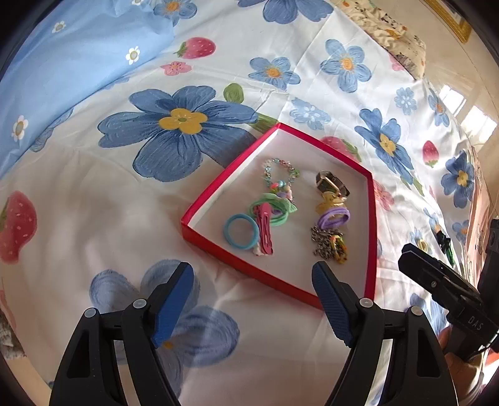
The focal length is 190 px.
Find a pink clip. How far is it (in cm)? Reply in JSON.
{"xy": [262, 212], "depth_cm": 21.0}
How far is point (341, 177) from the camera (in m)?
0.323
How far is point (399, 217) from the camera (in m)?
0.321
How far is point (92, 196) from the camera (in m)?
0.161
